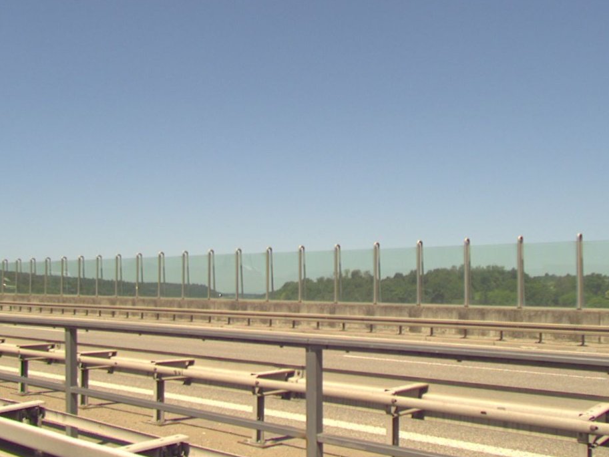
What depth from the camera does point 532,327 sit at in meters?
22.2

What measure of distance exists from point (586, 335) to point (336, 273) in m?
10.9

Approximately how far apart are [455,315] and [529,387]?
13.9 m

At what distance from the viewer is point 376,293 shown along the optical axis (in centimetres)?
2760

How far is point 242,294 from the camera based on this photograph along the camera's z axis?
3273cm

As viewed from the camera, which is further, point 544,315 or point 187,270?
point 187,270

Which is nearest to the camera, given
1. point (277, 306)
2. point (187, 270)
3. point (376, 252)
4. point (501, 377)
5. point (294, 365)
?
point (501, 377)

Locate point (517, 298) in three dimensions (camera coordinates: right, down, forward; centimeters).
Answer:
(749, 245, 2394)

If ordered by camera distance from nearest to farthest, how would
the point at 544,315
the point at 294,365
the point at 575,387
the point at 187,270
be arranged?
the point at 575,387
the point at 294,365
the point at 544,315
the point at 187,270

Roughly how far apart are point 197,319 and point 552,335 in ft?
55.3

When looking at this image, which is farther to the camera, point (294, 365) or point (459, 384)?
point (294, 365)

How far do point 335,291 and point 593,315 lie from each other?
410 inches

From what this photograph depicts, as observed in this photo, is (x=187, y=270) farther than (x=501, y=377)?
Yes

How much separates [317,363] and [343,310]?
13.1 m

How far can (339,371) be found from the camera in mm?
13659

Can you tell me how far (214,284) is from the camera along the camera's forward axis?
33.9 metres

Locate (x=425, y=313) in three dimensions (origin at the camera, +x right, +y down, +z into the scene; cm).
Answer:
(465, 320, 2596)

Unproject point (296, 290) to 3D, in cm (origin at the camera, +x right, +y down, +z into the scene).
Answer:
(-36, 275, 3023)

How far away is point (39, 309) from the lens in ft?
136

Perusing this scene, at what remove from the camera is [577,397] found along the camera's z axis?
1039 centimetres

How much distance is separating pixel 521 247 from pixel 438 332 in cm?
430

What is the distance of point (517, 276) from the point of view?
2427 cm

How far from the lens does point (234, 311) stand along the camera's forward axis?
32.3m
